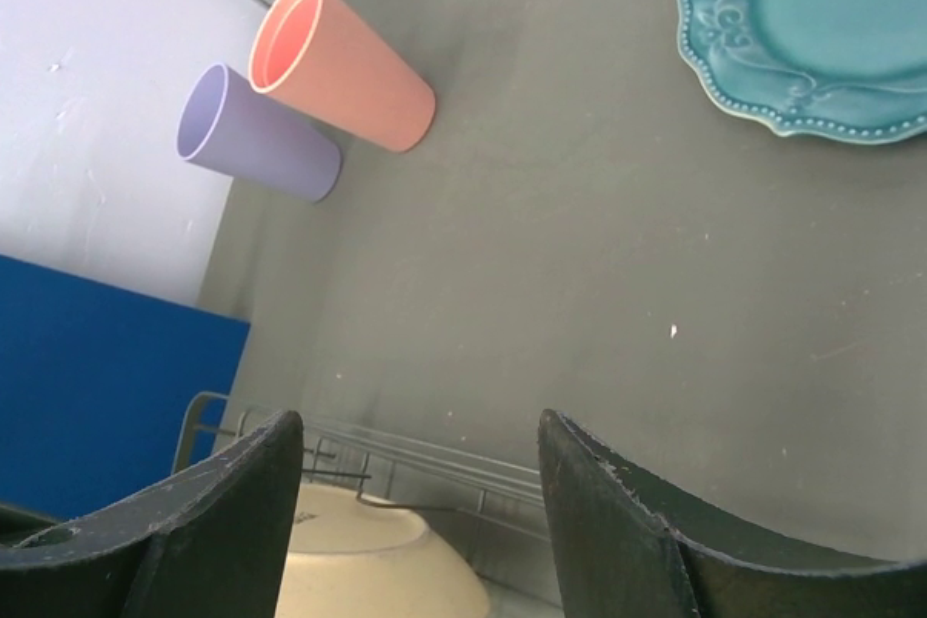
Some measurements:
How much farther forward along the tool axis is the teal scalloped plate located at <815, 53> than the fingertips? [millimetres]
approx. 208 millimetres
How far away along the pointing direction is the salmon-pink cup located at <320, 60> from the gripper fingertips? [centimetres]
approx. 32 centimetres
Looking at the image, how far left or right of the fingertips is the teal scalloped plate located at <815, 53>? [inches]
right by 7 inches
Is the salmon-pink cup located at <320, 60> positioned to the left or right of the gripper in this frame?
left
